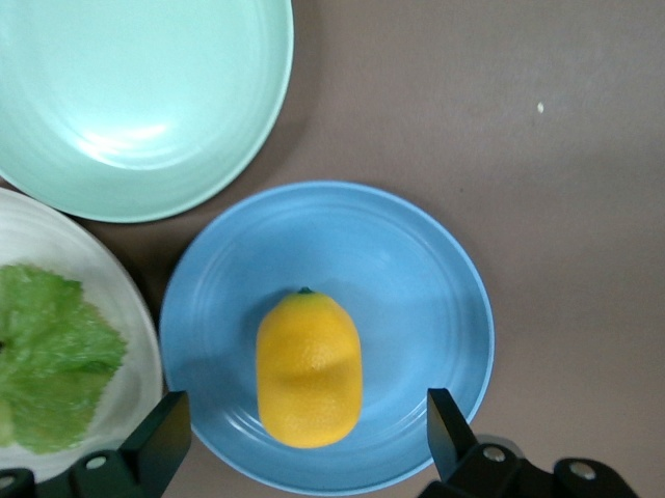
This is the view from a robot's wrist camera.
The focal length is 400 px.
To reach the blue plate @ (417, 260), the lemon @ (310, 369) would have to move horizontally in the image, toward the right.
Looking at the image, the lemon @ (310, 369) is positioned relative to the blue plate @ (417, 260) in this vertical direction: down.
